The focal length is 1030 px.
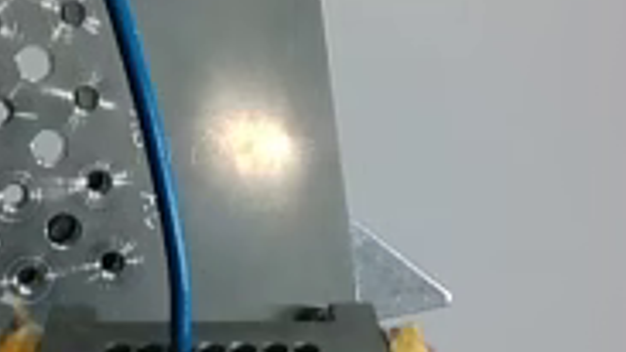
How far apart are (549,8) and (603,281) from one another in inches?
3.29

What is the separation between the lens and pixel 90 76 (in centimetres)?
23.9

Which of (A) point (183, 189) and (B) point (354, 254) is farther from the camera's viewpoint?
(B) point (354, 254)

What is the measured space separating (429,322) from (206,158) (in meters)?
0.088

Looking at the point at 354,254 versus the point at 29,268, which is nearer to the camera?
the point at 29,268

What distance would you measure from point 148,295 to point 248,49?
65 mm

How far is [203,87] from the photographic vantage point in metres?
0.249

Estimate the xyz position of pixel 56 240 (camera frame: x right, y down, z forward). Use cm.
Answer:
(-6.1, 1.5, 23.8)

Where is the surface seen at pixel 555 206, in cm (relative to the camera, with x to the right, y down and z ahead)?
(7.0, 0.9, 31.2)

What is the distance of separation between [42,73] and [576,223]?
0.544 feet

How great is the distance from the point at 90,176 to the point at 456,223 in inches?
4.37

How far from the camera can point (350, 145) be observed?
28.4cm

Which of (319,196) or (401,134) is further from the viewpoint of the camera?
(401,134)

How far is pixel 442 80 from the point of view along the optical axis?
29.5cm

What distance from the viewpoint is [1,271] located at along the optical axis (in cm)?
23.4

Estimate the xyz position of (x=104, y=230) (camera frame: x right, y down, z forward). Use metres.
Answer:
(-0.050, 0.013, 0.242)

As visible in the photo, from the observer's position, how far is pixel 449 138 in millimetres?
296

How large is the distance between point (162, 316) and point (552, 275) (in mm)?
125

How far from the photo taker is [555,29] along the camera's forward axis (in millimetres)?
307

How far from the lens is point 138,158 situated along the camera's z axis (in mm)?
244

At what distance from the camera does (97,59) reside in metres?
0.239

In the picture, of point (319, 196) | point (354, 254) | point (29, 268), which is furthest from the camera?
point (354, 254)

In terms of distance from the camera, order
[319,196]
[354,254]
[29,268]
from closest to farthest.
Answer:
[29,268] → [319,196] → [354,254]
